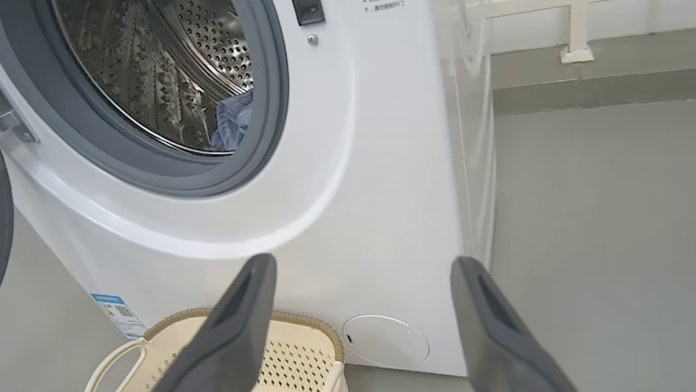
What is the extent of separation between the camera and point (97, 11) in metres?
0.589

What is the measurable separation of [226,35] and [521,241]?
1.867 feet

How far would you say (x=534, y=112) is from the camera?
1.000 m

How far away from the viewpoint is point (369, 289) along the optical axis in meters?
0.462

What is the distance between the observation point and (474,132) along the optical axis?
45.0 cm

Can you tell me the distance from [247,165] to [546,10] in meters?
0.861

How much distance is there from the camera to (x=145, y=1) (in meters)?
0.655

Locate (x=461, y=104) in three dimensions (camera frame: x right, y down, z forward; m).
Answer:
(0.096, -0.076, 0.369)

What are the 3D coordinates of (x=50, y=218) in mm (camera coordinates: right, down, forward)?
(-389, 30, 574)

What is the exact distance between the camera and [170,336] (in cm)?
56.4

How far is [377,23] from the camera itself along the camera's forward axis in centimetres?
30.3

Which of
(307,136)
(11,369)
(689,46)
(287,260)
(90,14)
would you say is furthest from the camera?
(689,46)

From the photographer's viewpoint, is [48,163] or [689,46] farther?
[689,46]

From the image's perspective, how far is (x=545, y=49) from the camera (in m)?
1.048

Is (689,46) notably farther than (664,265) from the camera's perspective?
Yes

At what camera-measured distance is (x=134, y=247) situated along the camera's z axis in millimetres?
546

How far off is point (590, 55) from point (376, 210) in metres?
0.840

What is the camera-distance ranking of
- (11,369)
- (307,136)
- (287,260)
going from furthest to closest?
(11,369)
(287,260)
(307,136)

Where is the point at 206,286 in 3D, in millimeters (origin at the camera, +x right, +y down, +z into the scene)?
(-175, 113, 550)

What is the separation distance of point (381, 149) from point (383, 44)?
0.085m

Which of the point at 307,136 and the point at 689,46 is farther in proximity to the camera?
the point at 689,46

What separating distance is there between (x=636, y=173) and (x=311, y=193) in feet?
2.102

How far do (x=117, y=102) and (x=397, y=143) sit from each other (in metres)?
0.380
